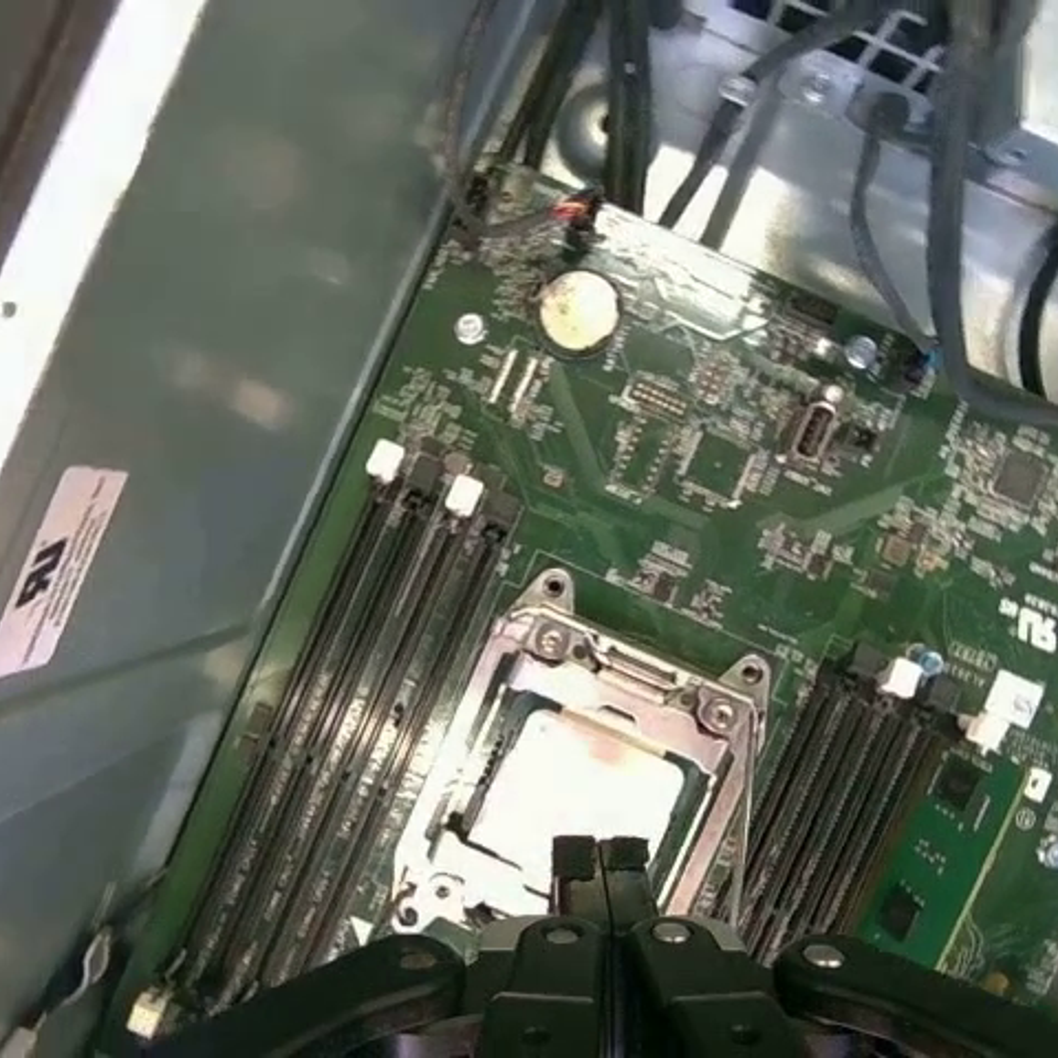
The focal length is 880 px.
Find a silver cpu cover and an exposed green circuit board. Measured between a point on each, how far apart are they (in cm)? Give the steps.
Silver cpu cover: at (585, 732), depth ≈ 21.8 cm
Exposed green circuit board: at (937, 530), depth ≈ 22.6 cm
Offset across the image ≈ 10.5 cm
Depth offset = 22.6 - 21.8 = 0.8 cm
Distance = sqrt(offset across the image^2 + depth offset^2) = sqrt(10.5^2 + 0.8^2) = 10.5 cm
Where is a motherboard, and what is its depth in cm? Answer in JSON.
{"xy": [673, 567], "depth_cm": 22.5}
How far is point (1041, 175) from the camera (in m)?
0.154
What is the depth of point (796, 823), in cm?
22.4
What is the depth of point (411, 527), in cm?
22.0
